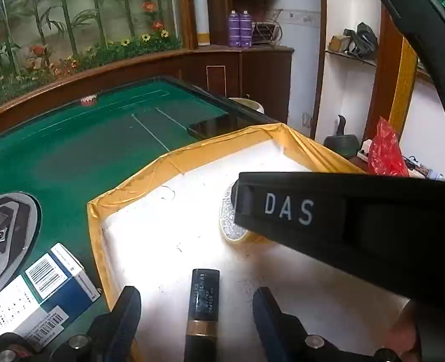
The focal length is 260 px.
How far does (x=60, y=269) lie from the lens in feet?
0.431

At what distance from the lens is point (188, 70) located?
4.339 feet

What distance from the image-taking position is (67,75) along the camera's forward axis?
100.6 centimetres

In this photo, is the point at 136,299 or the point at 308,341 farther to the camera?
the point at 136,299

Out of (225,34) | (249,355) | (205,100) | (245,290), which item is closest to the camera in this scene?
(249,355)

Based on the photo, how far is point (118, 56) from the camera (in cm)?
111.9

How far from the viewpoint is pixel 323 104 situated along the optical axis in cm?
121.1

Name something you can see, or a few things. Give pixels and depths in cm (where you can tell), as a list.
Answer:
- white tray (130,205): 19.2 cm
- black tube (201,328)

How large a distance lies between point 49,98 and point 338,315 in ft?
4.143

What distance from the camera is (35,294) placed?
113mm

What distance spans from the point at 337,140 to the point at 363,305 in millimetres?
1263

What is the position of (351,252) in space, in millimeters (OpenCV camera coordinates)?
(33, 17, 58)

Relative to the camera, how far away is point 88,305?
0.481 ft

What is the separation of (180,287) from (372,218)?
0.430 feet

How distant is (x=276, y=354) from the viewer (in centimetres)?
7.4

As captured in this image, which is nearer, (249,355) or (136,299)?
(136,299)

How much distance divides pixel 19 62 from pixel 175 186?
4.061 feet

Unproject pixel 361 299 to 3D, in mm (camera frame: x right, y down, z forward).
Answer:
(96, 75, 144)
